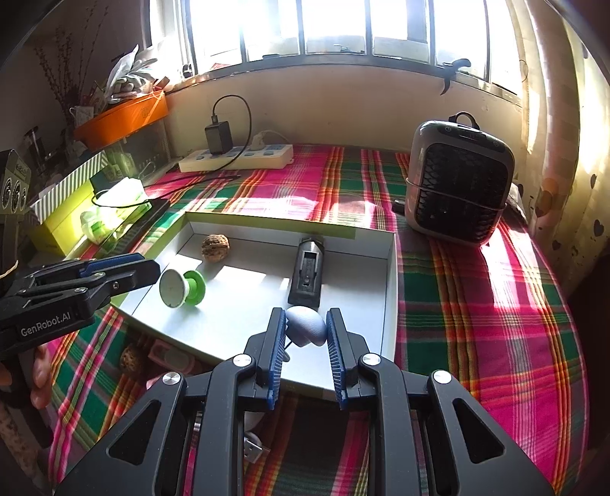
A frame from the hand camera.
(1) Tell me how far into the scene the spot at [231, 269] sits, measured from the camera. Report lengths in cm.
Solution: I'd estimate 23.2cm.
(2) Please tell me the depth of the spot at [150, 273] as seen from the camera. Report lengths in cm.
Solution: Its depth is about 13.9cm.
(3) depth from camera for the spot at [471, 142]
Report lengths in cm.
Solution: Estimated at 16.0cm.
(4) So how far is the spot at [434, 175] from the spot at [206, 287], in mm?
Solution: 255mm
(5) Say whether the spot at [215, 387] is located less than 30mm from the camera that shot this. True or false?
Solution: False.
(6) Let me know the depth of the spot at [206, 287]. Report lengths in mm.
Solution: 217mm from the camera.
